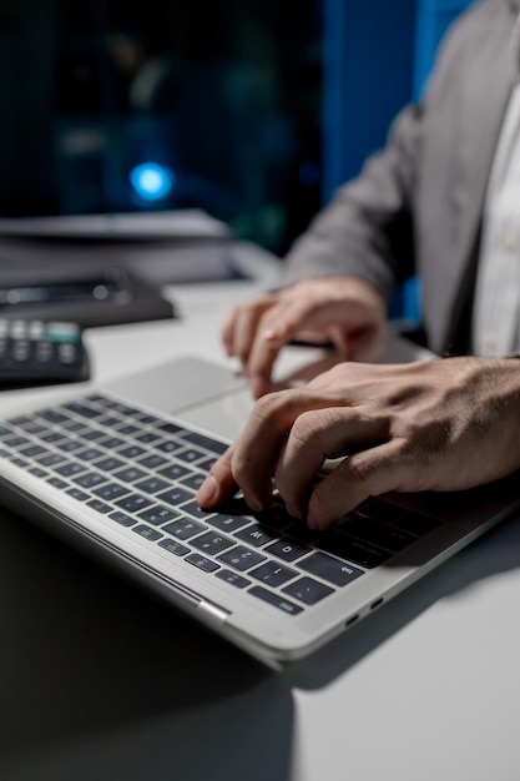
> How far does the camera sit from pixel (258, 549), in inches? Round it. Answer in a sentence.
It's roughly 16 inches from the lens.
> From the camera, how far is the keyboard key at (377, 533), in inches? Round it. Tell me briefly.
17 inches or so.
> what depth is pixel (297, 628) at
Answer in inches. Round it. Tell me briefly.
Somewhere near 15 inches.
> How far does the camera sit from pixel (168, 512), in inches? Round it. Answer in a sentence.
The depth is 17 inches.
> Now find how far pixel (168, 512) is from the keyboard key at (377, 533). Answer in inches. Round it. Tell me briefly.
3 inches
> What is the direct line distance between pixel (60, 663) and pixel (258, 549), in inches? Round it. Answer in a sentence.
My estimate is 3 inches.
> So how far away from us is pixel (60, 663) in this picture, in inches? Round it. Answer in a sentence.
The depth is 16 inches.
